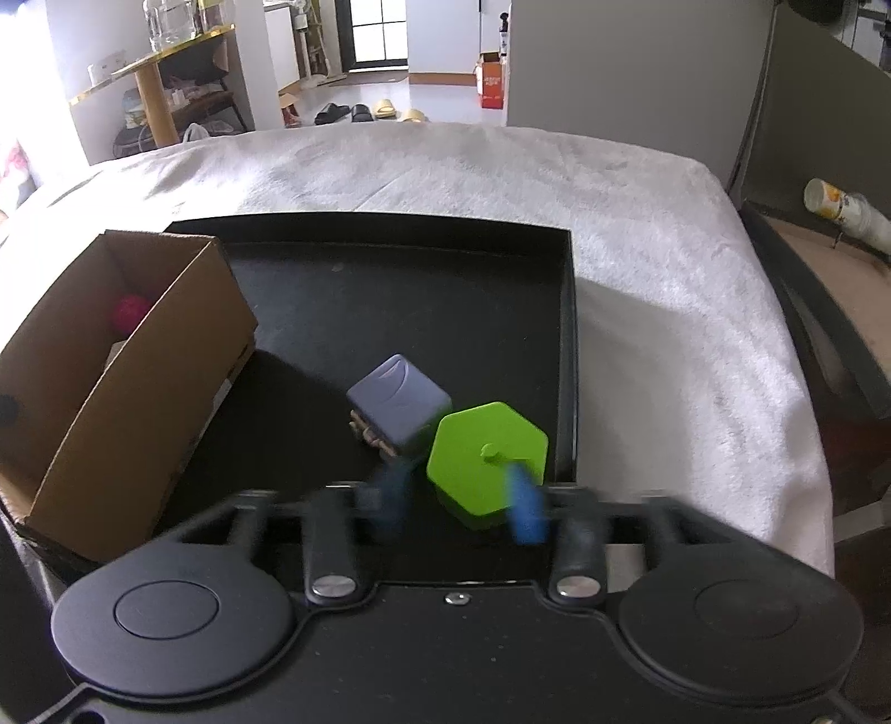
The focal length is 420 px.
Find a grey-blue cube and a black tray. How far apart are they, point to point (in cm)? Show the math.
Grey-blue cube: pixel (397, 400), depth ≈ 21.7 cm
Black tray: pixel (474, 300), depth ≈ 32.0 cm
Gap in the image plane ≈ 8.3 cm
Depth gap = 32.0 − 21.7 = 10.3 cm
Total distance = √(gap in the image plane² + depth gap²) = √(8.3² + 10.3²) = 13.2 cm
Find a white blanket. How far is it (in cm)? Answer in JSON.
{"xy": [694, 405], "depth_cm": 25.2}
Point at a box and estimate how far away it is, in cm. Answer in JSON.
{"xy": [490, 71], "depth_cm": 181.5}
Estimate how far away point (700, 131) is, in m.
1.209
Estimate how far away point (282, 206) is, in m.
0.451
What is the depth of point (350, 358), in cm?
28.8
